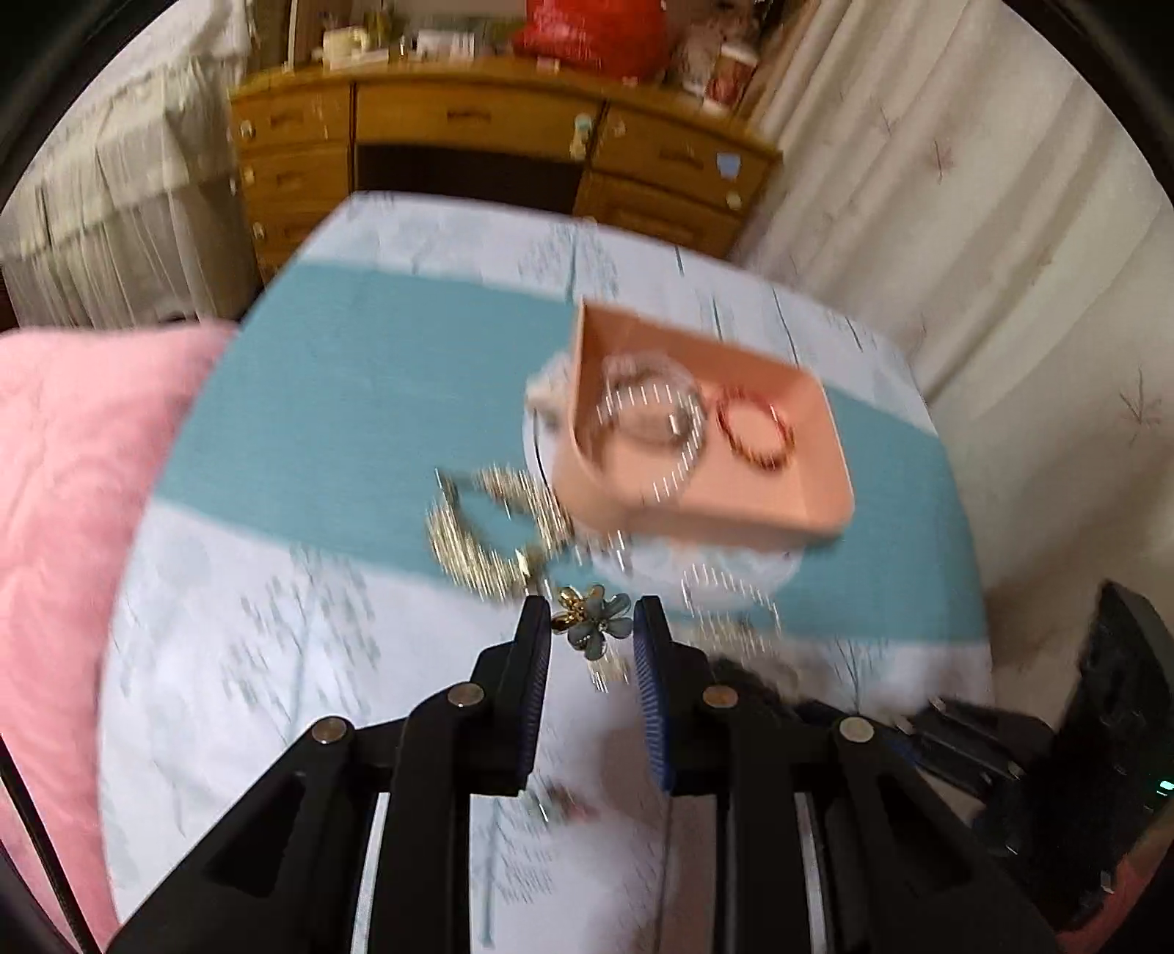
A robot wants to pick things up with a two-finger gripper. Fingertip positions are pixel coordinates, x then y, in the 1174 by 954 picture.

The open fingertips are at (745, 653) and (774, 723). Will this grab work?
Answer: No

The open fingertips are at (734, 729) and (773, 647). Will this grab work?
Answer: Yes

